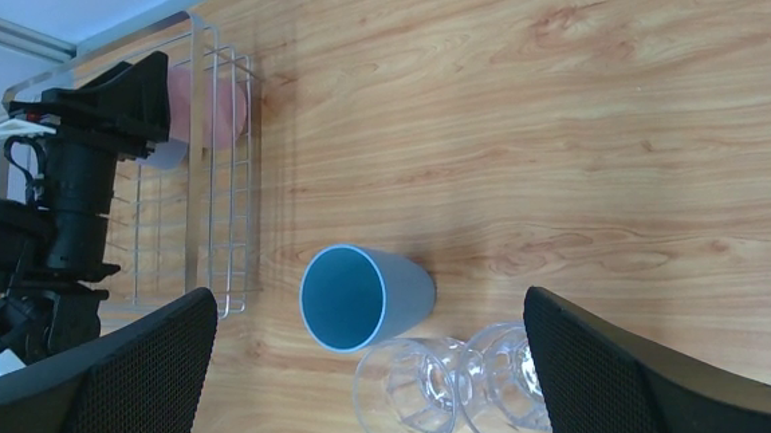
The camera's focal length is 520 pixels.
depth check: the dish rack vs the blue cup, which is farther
the dish rack
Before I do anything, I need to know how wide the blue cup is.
103 mm
